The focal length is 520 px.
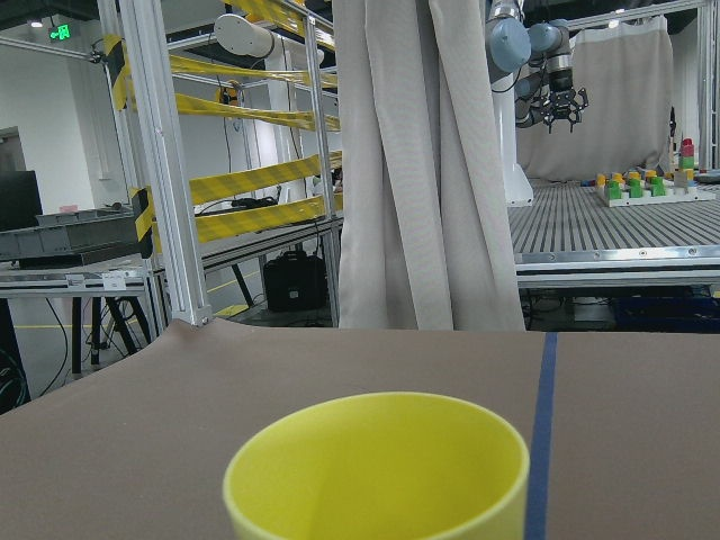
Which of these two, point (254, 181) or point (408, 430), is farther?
point (254, 181)

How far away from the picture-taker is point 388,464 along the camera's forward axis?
17.4 centimetres

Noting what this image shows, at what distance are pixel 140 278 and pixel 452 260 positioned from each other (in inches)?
34.89

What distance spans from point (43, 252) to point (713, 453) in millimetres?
1934

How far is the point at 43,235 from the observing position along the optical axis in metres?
1.729

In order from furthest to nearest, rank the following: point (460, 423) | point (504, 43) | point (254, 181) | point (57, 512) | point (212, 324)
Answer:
point (254, 181)
point (504, 43)
point (212, 324)
point (57, 512)
point (460, 423)

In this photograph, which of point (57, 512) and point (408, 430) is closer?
point (408, 430)

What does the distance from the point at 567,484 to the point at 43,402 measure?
41.3 cm

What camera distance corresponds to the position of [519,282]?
1076mm

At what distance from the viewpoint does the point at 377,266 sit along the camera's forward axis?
1126 millimetres

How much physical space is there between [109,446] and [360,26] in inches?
36.93

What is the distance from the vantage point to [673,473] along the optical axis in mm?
262

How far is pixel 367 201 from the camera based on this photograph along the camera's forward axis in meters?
1.108

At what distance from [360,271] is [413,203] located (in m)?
0.194

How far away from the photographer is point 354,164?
1.106 metres

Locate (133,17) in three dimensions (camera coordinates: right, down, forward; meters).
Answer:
(-0.228, -0.257, 0.524)

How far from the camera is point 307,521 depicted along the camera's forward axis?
16.7 cm

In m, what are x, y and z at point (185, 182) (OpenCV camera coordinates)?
(-0.195, -0.101, 0.583)

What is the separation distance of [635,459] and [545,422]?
58mm

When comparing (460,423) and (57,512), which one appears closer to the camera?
(460,423)

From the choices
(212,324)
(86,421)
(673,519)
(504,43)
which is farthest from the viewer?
(504,43)

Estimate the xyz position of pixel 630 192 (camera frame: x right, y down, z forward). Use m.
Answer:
(0.897, -0.266, 1.737)

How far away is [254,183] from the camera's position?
1.951 meters
